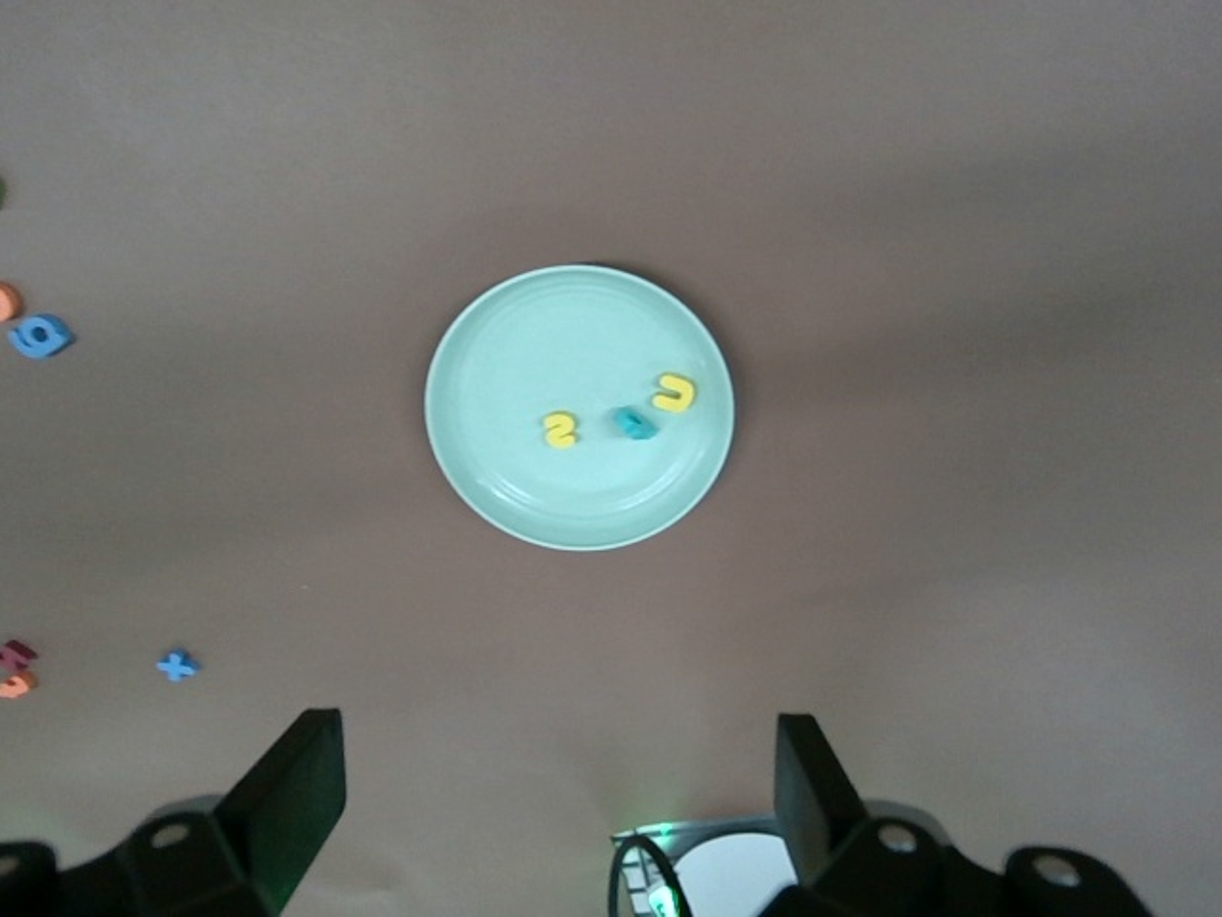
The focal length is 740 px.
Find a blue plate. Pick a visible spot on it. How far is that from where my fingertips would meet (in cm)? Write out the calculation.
Where the fingertips would meet: at (566, 730), depth ≈ 16.4 cm
Blue plate: at (575, 339), depth ≈ 47.6 cm
Forward = object depth − fingertip depth = 47.6 − 16.4 = 31.2 cm
Right of the fingertips ≈ -1.5 cm
Down from the fingertips ≈ -13.9 cm
Distance = √(forward² + right² + down²) = √(31.2² + (-1.5)² + (-13.9)²) = 34.2 cm
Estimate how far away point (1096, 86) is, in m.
0.409
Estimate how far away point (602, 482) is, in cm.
52.1
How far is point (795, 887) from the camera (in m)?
0.091
